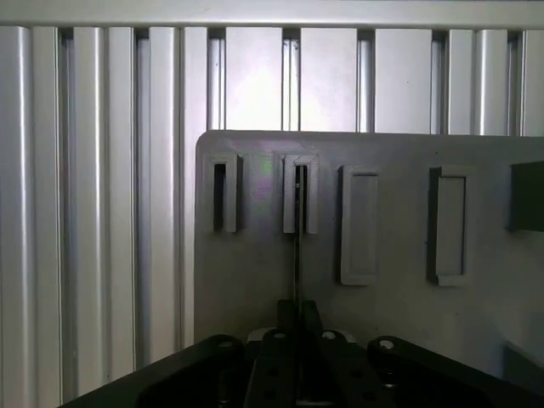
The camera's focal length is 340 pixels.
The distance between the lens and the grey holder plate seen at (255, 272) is 0.170 metres.
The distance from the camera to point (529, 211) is 0.153 metres.
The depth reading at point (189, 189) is 0.178 metres.
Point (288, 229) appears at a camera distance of 0.161 metres.
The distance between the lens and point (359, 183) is 0.163 metres.
